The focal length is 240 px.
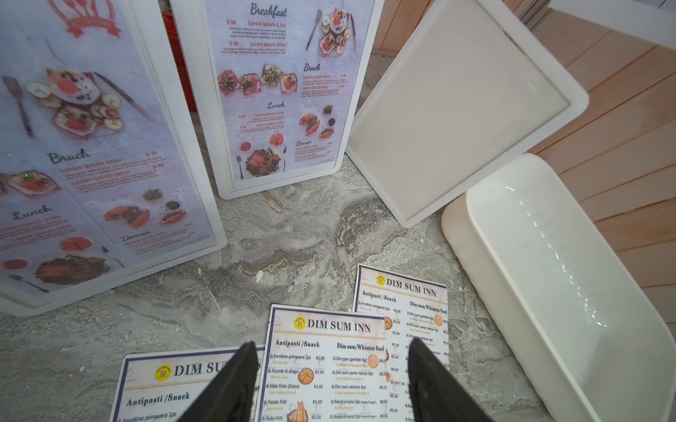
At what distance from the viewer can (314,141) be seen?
283 millimetres

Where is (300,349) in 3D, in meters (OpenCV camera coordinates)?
(-0.034, 0.134, 0.254)

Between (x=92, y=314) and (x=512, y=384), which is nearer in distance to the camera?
(x=92, y=314)

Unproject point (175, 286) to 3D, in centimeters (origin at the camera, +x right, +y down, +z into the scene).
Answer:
(-15.9, 6.8, 24.0)

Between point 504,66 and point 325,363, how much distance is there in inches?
12.94

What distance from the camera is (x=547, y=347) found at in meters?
0.272

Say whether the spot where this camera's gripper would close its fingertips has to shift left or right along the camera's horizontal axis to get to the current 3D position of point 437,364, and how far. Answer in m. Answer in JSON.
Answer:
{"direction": "right", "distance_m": 0.034}

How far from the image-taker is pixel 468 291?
1.144 feet

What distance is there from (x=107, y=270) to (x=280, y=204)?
17.2cm

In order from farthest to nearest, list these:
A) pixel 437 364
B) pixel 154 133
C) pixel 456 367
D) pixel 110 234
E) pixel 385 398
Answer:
1. pixel 456 367
2. pixel 385 398
3. pixel 110 234
4. pixel 154 133
5. pixel 437 364

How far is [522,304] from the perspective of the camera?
281 mm

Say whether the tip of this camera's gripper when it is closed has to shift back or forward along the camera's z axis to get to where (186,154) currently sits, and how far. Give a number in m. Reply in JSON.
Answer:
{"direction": "forward", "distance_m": 0.070}

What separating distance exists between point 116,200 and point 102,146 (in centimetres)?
4.2

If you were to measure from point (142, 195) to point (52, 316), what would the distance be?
148 millimetres

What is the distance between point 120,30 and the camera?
0.108 meters

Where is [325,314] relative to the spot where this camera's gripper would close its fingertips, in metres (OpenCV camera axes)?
(-0.008, 0.057, 0.180)

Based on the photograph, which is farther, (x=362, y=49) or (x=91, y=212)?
(x=362, y=49)

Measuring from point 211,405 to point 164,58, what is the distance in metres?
0.148

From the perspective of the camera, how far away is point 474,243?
0.312m

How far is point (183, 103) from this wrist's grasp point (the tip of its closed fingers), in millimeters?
152

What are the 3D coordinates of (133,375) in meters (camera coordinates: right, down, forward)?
(-0.175, 0.132, 0.208)

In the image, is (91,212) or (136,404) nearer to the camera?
(91,212)

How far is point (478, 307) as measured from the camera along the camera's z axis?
0.344m

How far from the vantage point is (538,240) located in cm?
43.0

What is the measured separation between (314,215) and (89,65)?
0.233 metres

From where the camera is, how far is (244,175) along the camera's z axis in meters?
0.269

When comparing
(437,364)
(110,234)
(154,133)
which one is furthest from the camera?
(110,234)
